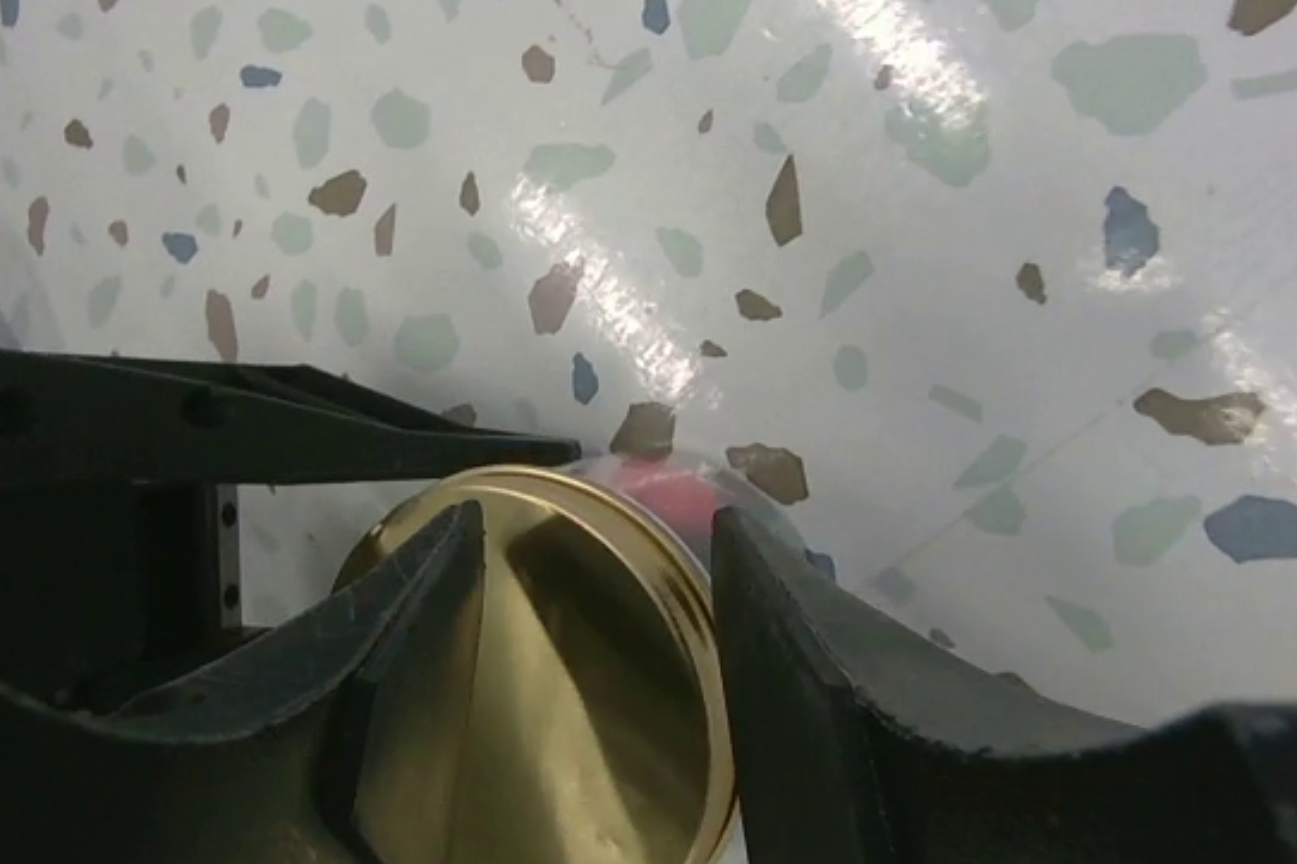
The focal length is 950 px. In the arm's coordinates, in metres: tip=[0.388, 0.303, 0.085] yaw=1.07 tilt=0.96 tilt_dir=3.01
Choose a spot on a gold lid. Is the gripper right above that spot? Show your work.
Gold lid: pixel (597, 769)
Spot straight below the gripper: (597, 526)
Offset right in the picture ~ -0.001 m
Offset up in the picture ~ -0.040 m
Picture right, in the arm's axes = (cos(yaw), sin(yaw)) = (cos(1.07), sin(1.07)) = (0.480, 0.877)
Picture up, in the arm's axes = (-sin(yaw), cos(yaw)) = (-0.877, 0.480)
Move = offset right * picture right + offset up * picture up = -0.001 * (0.480, 0.877) + (-0.040) * (-0.877, 0.480) = (0.035, -0.020) m
New position = tip + move = (0.388, 0.303) + (0.035, -0.020) = (0.423, 0.283) m
Length of the move = sqrt(0.035**2 + (-0.020)**2) = 0.040 m
Lined up (within 0.02 m)? 0.040 >= 0.02, so no
